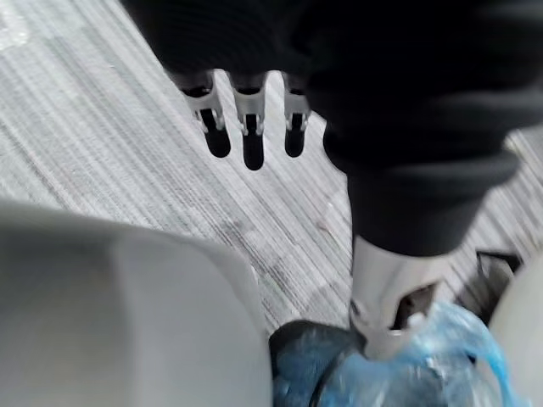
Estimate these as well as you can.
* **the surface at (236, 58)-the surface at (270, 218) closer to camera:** The surface at (236, 58).
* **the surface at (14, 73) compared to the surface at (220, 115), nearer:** The surface at (220, 115).
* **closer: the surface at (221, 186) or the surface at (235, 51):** The surface at (235, 51).
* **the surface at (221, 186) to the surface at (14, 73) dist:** 41 centimeters.
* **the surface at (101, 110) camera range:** 49 centimeters.
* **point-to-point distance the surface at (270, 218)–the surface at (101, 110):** 39 centimeters.
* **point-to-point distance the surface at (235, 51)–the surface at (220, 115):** 8 centimeters.
